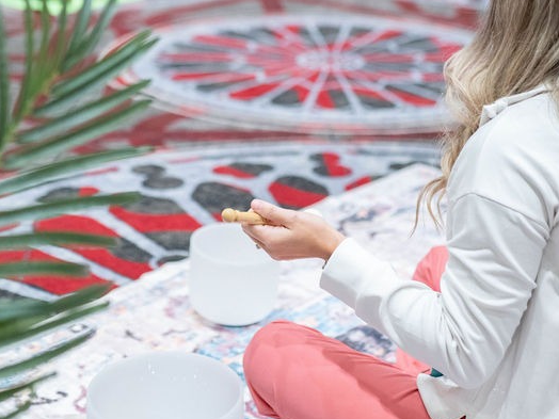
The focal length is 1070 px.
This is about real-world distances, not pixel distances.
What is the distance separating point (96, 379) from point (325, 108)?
184cm

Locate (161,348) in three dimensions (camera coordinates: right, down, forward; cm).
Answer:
(-20, 24, 184)

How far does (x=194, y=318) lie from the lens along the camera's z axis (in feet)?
6.35

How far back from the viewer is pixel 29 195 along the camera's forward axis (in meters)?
2.49

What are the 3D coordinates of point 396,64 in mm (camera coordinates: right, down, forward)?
(401, -499, 3661)

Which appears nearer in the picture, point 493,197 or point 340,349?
point 493,197

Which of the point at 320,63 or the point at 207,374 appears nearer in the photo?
the point at 207,374

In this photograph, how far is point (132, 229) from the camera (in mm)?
2340

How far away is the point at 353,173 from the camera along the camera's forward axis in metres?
2.70

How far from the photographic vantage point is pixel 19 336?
0.70 m

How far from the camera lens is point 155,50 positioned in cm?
366

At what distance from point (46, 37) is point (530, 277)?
0.64m

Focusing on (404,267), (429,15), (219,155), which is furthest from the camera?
(429,15)

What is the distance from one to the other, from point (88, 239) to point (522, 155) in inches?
22.9

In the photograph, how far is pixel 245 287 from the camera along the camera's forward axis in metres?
1.85

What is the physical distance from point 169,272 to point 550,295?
3.32 feet

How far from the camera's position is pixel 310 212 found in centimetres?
140

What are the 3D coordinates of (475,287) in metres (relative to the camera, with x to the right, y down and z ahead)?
(0.22, 0.09, 1.20)

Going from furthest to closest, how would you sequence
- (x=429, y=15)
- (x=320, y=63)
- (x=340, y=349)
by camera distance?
(x=429, y=15) > (x=320, y=63) > (x=340, y=349)

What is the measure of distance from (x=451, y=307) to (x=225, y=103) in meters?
2.03

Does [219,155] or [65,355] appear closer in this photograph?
[65,355]

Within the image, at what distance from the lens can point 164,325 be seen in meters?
1.91

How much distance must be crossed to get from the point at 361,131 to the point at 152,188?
0.71 m
